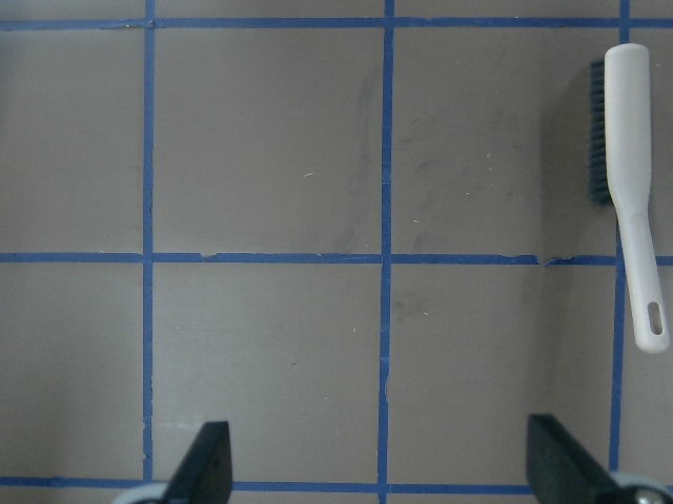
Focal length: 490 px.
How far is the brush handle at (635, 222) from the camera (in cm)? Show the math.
True size ≈ 27.3 cm
Opposite edges: (623, 44), (644, 351)
Size in pixels = √((644 − 623)² + (351 − 44)²) = 308 px
Distance = focal length × true size / size in pixels = 490 × 27.3 / 308 = 43.4 cm
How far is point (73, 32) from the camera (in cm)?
49.6
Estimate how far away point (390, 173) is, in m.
0.50
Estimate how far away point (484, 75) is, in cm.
49.0
